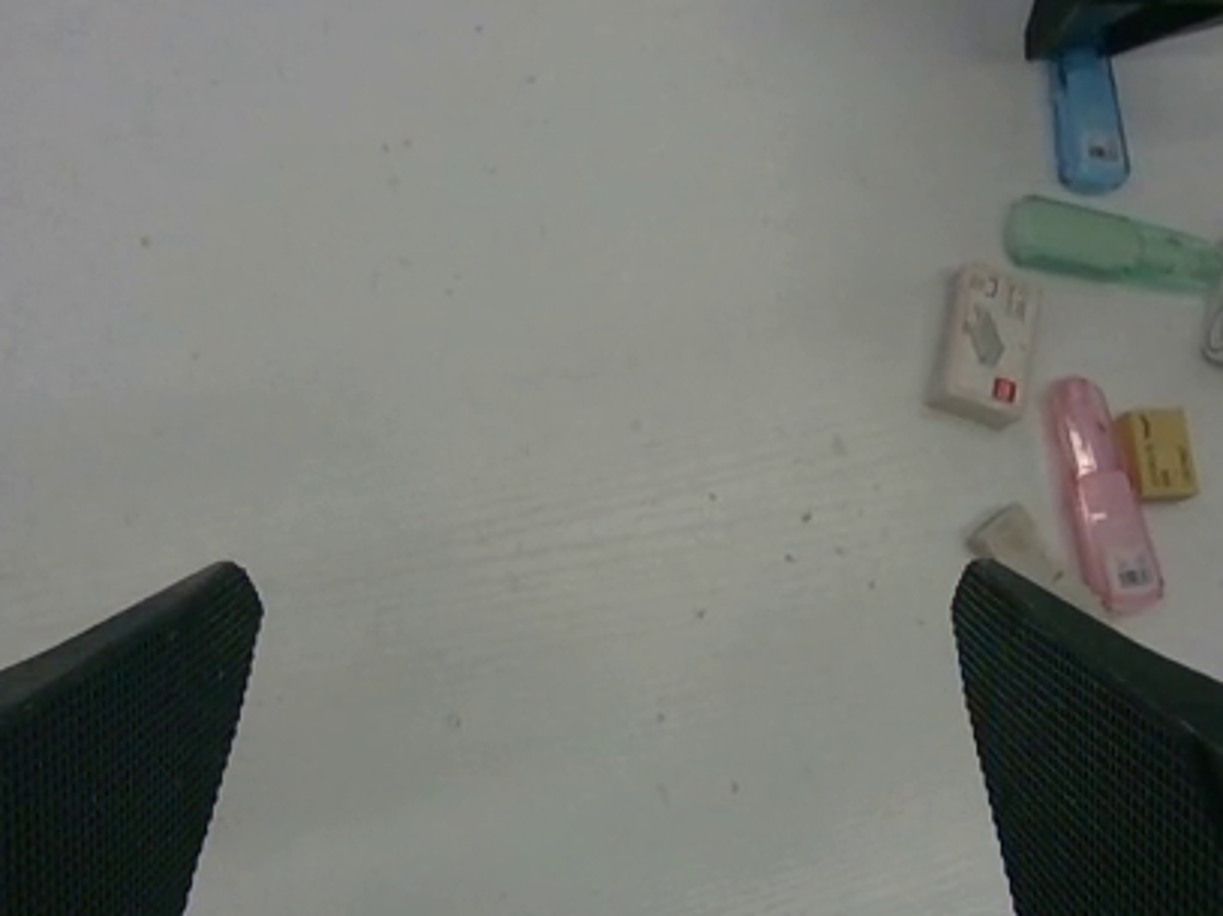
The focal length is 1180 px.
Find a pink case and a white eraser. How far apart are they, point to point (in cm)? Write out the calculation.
Pink case: pixel (1122, 572), depth: about 40.1 cm
White eraser: pixel (981, 382), depth: about 40.7 cm
Gap across the image: about 8.1 cm
Depth gap = 40.7 - 40.1 = 0.6 cm
Distance = sqrt(gap across the image^2 + depth gap^2) = sqrt(8.1^2 + 0.6^2) = 8.1 cm
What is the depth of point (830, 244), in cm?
43.0
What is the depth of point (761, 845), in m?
0.369
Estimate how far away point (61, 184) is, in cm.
39.0
